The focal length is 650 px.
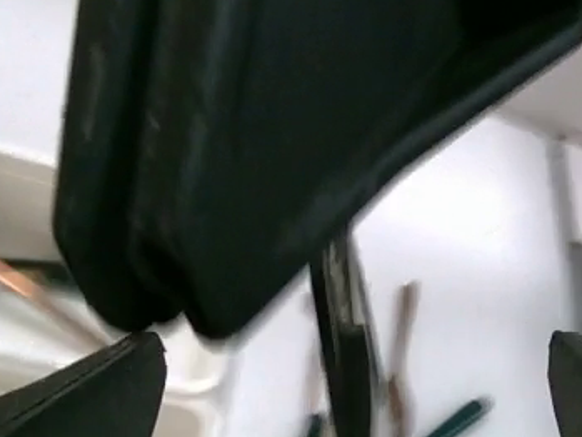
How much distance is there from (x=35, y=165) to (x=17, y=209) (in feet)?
0.145

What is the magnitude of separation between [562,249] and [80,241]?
0.646 m

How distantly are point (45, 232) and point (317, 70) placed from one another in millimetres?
442

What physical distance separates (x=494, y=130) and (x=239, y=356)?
1.467ft

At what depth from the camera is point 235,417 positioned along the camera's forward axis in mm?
426

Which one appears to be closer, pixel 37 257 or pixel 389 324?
pixel 37 257

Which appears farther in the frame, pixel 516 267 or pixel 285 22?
pixel 516 267

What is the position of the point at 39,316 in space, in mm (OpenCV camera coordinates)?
(-159, 63, 434)

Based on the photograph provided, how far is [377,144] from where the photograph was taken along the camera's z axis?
69 mm

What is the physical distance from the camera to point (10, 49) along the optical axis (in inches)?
24.09

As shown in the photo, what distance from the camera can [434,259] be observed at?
577 millimetres

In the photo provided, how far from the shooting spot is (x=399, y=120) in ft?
0.238

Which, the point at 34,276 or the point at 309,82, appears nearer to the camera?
the point at 309,82

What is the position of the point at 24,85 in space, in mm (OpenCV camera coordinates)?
(-219, -108, 584)

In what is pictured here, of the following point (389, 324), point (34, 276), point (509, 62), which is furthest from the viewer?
point (389, 324)

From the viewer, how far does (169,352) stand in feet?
1.460

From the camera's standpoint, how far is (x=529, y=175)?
710 mm

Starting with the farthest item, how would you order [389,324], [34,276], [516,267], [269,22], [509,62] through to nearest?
[516,267] > [389,324] > [34,276] > [509,62] > [269,22]

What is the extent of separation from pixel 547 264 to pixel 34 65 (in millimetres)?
503

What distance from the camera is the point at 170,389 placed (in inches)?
13.07

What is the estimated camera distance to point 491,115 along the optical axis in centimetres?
77.1

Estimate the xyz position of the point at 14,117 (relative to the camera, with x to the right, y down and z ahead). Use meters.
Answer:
(-0.217, -0.078, 0.556)

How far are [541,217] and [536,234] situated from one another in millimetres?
31
